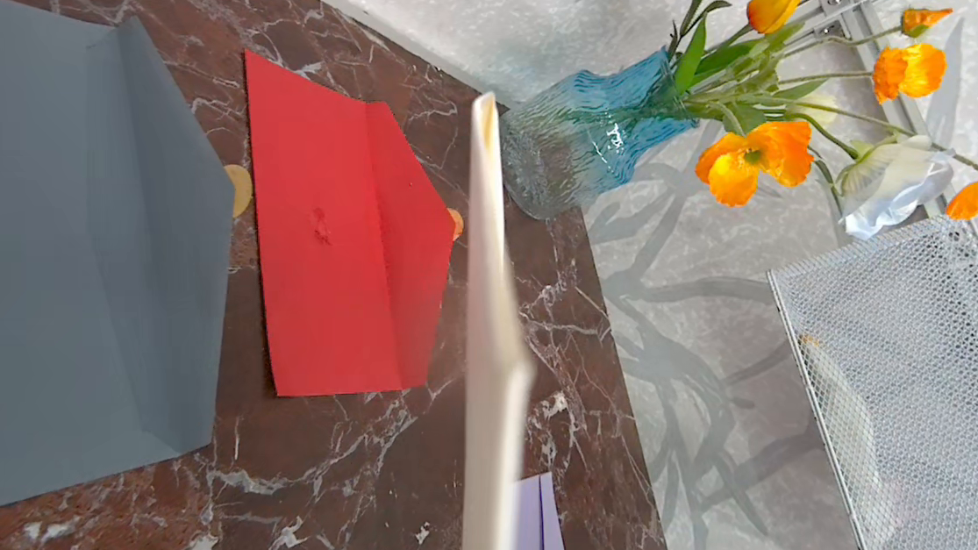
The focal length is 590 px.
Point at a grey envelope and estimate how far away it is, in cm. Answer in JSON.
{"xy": [39, 195], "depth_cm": 27.4}
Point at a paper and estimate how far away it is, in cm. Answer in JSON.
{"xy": [355, 224], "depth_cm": 43.5}
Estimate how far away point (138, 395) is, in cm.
28.1
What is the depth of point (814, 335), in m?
0.644
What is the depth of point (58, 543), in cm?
24.1
